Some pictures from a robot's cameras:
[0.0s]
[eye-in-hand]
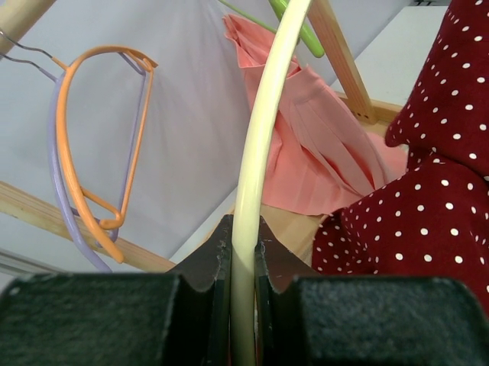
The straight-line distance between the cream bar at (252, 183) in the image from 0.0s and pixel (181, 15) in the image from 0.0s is 60 centimetres.
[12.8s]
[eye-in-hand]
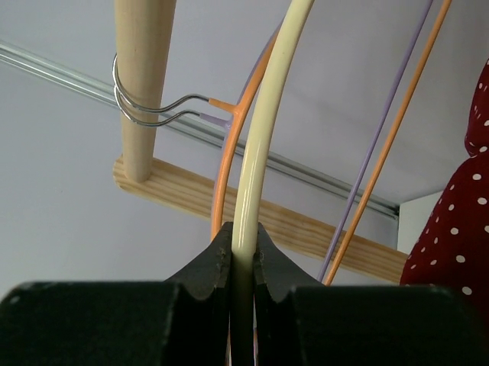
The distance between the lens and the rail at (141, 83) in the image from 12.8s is 19 centimetres.
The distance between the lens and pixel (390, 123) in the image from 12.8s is 49 centimetres.
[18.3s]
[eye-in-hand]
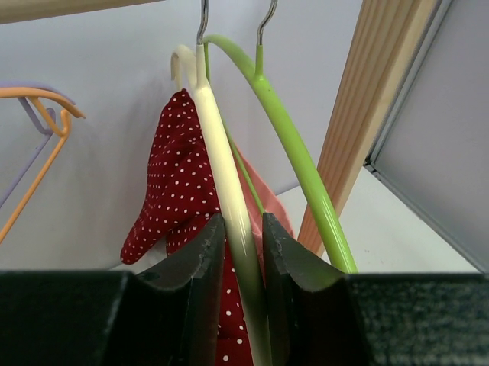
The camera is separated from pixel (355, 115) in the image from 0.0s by 70 centimetres.
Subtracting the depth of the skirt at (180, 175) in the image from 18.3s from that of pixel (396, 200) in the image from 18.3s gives 47 centimetres.
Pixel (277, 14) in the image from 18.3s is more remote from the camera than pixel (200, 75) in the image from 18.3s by 25 centimetres.
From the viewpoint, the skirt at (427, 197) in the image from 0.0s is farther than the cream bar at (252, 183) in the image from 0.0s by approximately 5 centimetres.
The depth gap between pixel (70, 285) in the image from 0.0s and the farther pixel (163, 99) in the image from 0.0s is 60 centimetres.
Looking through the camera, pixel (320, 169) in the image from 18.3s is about 34 centimetres away.
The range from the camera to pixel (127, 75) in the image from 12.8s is 18 centimetres.
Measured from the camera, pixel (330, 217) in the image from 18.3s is 14 centimetres away.
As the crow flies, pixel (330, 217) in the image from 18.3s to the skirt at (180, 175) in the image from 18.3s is 18 centimetres.
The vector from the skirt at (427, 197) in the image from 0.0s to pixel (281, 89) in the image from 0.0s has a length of 10 centimetres.
